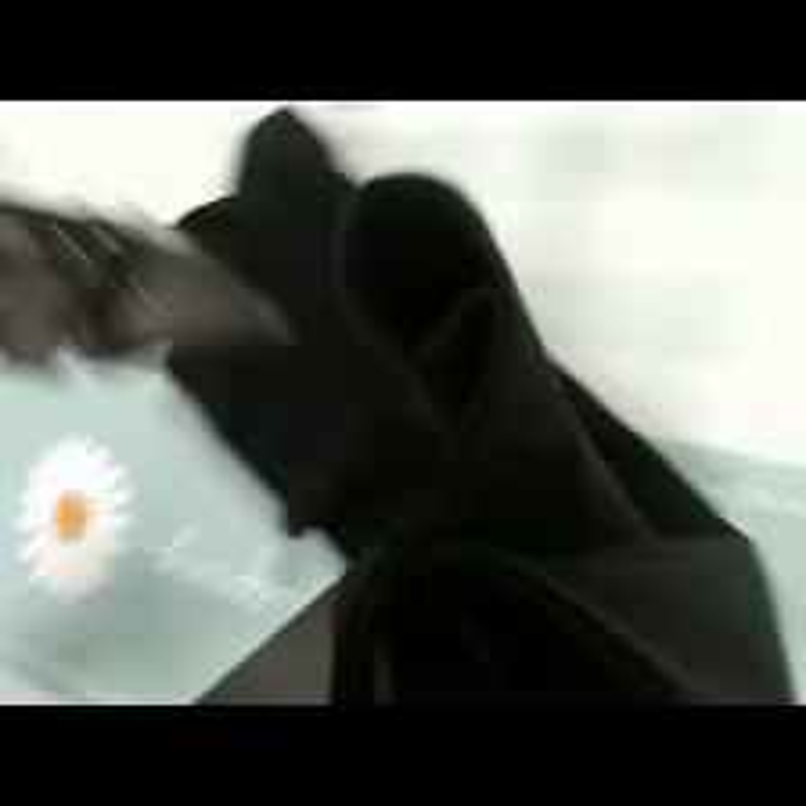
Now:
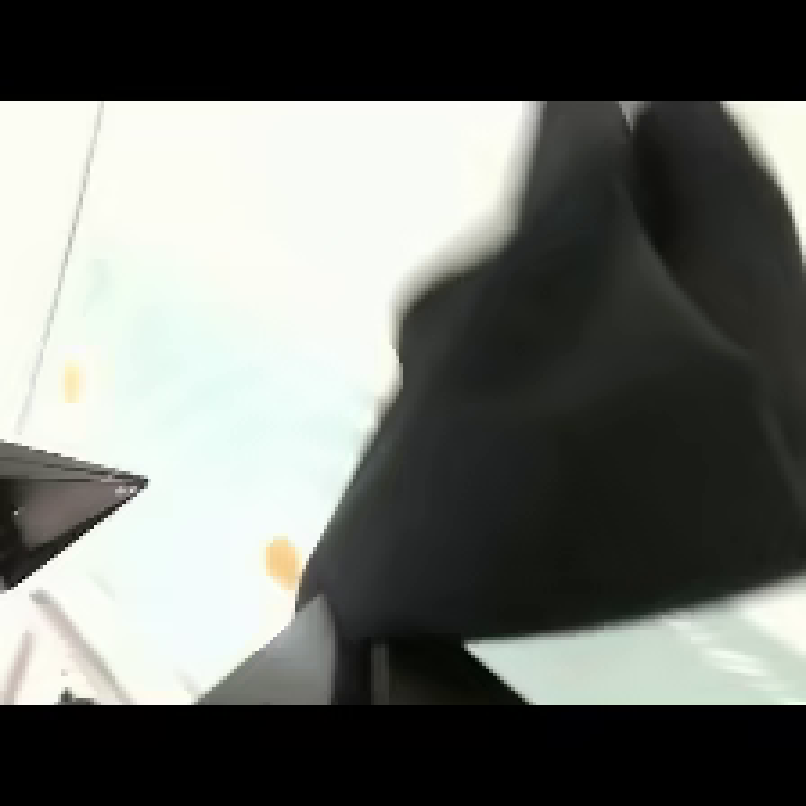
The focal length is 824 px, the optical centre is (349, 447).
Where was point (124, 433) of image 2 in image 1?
out of view
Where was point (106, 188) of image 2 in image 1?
out of view
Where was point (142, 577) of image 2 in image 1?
out of view
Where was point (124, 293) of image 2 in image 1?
out of view
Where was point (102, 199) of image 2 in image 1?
out of view
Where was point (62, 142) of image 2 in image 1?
out of view
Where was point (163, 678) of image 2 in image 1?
out of view
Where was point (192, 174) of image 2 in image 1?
out of view
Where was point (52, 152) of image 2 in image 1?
out of view
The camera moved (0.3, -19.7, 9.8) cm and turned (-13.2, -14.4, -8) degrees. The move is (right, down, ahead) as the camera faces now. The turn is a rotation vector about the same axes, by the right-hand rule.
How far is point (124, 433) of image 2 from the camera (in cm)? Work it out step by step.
Same point in image 1: out of view, so can't triangulate
Depth ≈ 70.8 cm
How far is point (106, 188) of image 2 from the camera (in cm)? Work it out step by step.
Same point in image 1: out of view, so can't triangulate
Depth ≈ 74.3 cm
